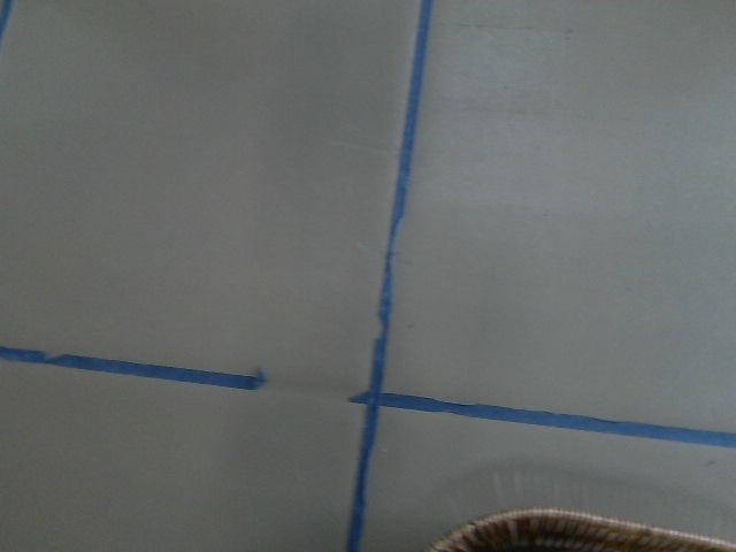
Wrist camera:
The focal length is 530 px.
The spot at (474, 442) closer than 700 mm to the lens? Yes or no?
Yes.
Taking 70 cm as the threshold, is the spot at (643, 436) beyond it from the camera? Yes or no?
No.
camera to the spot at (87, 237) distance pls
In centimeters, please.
Roughly 45.1 cm.
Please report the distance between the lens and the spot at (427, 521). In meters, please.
Roughly 0.382 m.
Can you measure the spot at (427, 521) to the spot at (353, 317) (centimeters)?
Roughly 15.7 cm.
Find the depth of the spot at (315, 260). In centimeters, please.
Roughly 43.0 cm.
